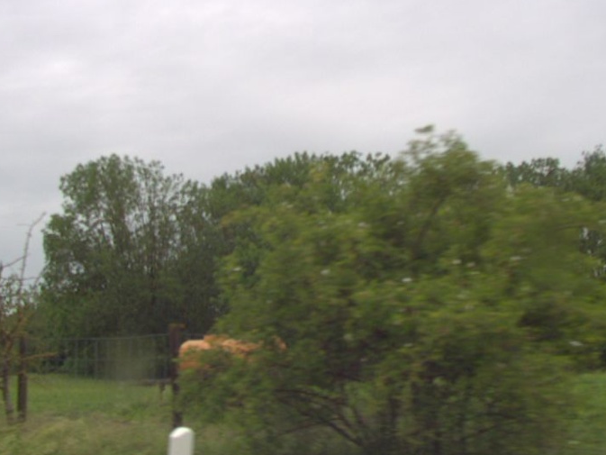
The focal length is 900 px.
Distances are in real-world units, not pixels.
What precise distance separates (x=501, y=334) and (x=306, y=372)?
147cm

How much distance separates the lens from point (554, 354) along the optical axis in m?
4.32

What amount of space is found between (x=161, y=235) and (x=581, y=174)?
35043 mm

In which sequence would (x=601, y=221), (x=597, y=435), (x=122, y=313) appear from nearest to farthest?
(x=597, y=435), (x=601, y=221), (x=122, y=313)

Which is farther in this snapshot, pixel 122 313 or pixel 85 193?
pixel 85 193

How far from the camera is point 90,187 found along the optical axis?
7219cm

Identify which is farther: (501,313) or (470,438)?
(470,438)

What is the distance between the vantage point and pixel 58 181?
2995 inches

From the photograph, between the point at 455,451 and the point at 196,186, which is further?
the point at 196,186

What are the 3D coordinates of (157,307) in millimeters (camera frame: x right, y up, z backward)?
(-11697, -6180, -70675)

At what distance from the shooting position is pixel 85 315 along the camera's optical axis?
7129cm

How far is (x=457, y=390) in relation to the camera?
19.0 feet

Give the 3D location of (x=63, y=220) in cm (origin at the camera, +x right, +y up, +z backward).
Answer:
(-2041, 60, -7536)

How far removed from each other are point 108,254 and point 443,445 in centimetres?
7298

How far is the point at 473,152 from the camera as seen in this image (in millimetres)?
5984

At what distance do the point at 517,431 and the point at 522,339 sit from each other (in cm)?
117

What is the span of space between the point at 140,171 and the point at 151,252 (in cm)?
655

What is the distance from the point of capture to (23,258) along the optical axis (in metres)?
8.87

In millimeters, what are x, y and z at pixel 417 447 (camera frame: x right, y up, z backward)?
(750, -1413, -5916)

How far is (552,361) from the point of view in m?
4.45

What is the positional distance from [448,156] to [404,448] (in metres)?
1.93

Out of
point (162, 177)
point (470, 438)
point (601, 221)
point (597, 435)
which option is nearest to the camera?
point (597, 435)

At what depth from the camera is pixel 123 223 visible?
71.4 m
